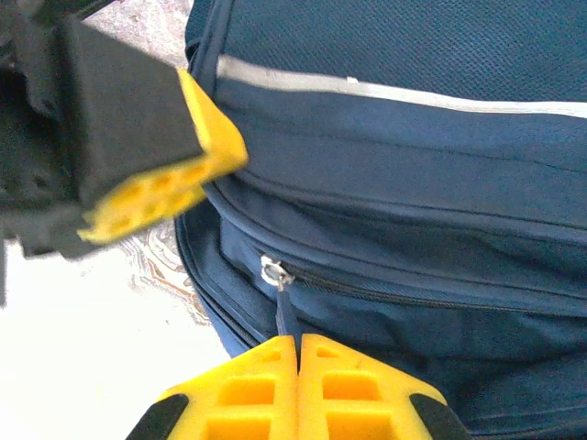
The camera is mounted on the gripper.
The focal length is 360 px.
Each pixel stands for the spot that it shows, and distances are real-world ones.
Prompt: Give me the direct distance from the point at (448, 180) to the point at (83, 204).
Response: 13.2 cm

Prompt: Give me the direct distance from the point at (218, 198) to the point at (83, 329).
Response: 16.8 cm

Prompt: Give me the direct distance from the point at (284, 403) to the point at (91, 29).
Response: 11.3 cm

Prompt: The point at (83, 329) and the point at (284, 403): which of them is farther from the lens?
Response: the point at (83, 329)

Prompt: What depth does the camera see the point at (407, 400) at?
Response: 6.1 cm

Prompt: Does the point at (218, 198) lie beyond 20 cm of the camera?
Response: no

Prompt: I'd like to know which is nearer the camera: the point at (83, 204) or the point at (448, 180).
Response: the point at (83, 204)

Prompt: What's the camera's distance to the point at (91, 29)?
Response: 10.4 cm

